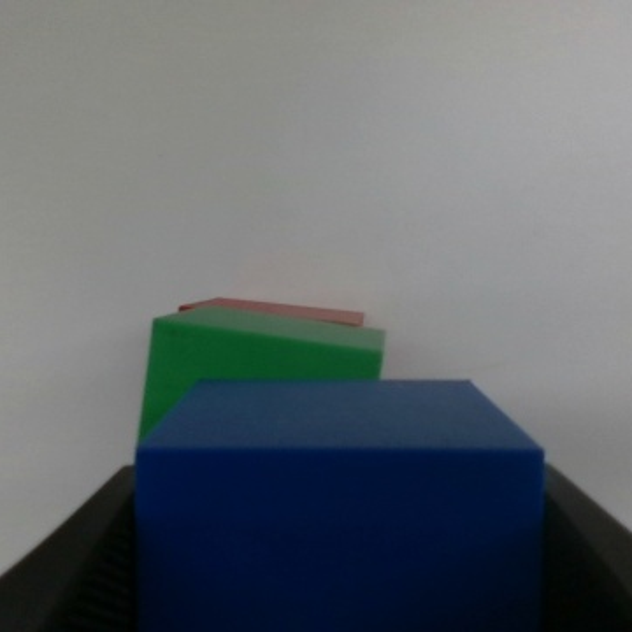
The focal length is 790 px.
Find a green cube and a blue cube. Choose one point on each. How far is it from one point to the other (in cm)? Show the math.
Green cube: at (215, 343), depth: about 16.8 cm
Blue cube: at (339, 494), depth: about 10.6 cm
Difference in the image plane: about 3.0 cm
Depth difference = 16.8 - 10.6 = 6.2 cm
Distance = sqrt(difference in the image plane^2 + depth difference^2) = sqrt(3.0^2 + 6.2^2) = 6.9 cm
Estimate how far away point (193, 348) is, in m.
0.168
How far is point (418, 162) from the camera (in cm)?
25.7
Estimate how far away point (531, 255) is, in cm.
25.8
